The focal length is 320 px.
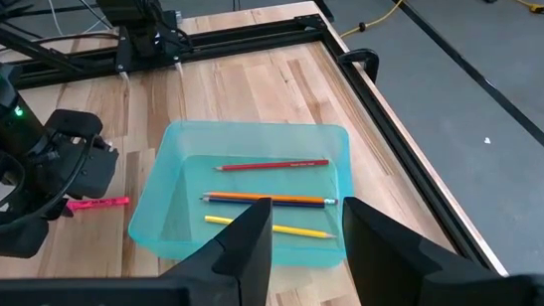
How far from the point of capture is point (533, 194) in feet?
4.690

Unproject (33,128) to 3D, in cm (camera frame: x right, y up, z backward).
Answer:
(-21.1, 2.2, -28.9)

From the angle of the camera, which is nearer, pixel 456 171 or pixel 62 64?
pixel 62 64

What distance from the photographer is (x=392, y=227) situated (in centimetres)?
8.1

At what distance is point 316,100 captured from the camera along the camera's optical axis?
589 mm

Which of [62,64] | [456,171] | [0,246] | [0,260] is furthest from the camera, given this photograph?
[456,171]

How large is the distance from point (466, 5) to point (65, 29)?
310.2 cm

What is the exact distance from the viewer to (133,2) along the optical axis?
21.58 inches

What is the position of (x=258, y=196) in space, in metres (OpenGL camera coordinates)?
(-0.019, -0.061, -0.457)

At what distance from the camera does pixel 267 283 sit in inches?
3.60

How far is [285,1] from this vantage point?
2.546 meters

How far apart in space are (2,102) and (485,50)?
102.59 inches

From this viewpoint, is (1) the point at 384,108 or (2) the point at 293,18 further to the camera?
(2) the point at 293,18

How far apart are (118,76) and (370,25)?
2.160 m

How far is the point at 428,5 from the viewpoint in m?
2.555

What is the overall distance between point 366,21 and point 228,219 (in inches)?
93.71

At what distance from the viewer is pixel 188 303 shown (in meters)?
0.035

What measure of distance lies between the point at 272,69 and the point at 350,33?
1880mm

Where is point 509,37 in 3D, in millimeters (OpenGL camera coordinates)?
(1698, 829, -2243)

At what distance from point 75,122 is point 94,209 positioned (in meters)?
0.143

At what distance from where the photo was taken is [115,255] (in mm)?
412

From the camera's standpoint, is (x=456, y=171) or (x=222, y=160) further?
(x=456, y=171)

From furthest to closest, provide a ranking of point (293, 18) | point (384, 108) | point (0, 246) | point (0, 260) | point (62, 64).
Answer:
1. point (293, 18)
2. point (62, 64)
3. point (384, 108)
4. point (0, 260)
5. point (0, 246)
